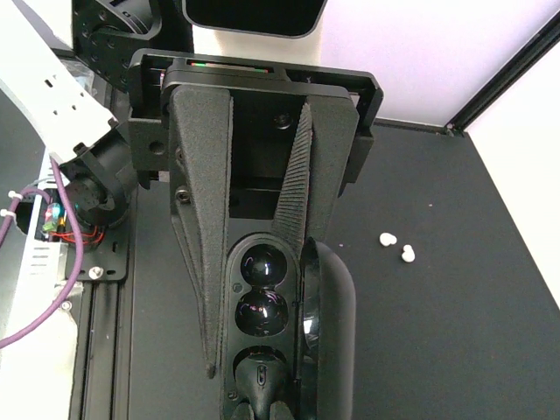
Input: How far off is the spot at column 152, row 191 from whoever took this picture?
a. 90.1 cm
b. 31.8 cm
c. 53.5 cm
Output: c
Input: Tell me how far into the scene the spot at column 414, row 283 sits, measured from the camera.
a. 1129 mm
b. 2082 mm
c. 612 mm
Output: c
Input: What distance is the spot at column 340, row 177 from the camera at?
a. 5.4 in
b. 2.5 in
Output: a
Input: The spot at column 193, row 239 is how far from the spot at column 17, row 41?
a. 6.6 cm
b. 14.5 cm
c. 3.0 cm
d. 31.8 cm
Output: d
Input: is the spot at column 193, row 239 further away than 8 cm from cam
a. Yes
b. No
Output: a
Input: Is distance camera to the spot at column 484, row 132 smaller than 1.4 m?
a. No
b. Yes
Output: b
